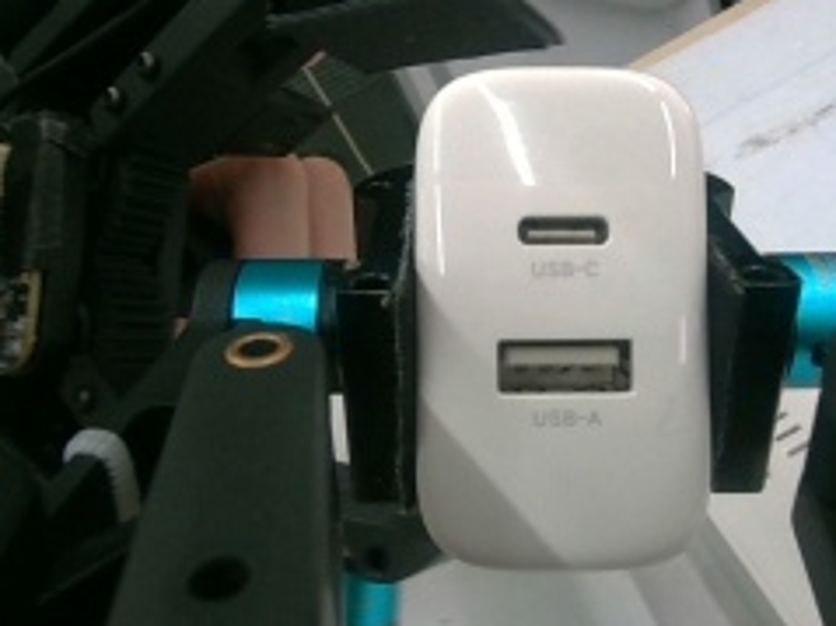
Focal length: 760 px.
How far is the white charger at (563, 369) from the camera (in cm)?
9.5
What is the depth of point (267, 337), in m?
0.080
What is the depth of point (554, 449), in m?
0.092
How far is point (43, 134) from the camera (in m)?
0.144
